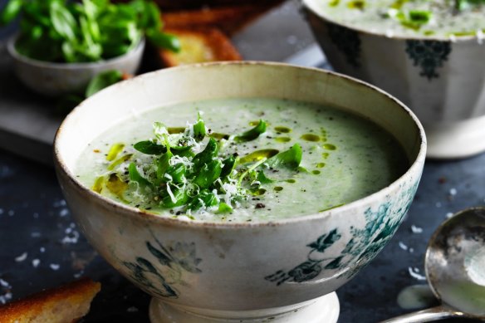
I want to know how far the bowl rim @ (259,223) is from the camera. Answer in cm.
about 41.3 cm
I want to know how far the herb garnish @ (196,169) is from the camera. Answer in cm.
about 46.4 cm
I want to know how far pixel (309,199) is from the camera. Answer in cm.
about 45.8 cm
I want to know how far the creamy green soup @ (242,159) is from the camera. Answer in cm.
about 49.1 cm
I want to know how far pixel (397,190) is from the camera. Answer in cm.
about 43.7 cm
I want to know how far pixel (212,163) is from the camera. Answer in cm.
about 46.0 cm
